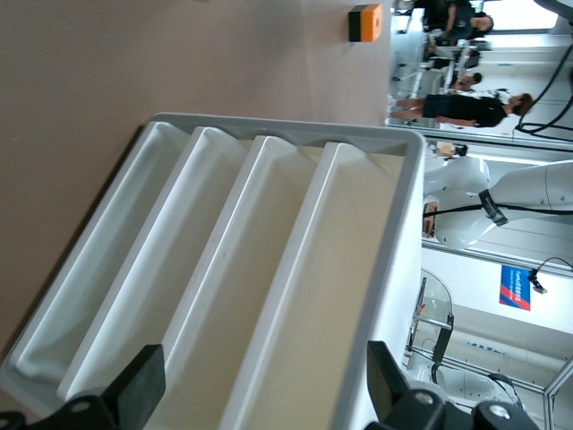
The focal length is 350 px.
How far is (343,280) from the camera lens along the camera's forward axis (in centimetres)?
25.7

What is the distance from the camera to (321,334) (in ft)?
0.784

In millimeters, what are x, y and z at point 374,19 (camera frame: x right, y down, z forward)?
(213, -498, 859)

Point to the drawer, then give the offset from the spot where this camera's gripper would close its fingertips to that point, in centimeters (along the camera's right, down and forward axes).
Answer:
(345, 287), offset (5.2, -1.2, 9.2)

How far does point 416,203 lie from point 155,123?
0.891 feet

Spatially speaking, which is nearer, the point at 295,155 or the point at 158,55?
the point at 295,155

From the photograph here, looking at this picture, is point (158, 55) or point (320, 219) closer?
point (320, 219)

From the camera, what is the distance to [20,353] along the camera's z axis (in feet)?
0.938

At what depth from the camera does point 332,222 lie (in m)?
0.272

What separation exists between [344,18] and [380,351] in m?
0.917

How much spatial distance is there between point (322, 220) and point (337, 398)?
124mm

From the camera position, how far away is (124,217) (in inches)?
13.45

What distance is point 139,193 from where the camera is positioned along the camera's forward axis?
1.151 feet

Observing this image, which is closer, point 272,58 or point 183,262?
point 183,262

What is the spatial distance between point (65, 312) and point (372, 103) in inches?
46.70

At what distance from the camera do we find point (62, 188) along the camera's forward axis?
1.009ft

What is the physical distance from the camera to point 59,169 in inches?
11.94

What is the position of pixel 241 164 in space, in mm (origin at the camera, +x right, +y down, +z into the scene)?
(-48, -54, 347)
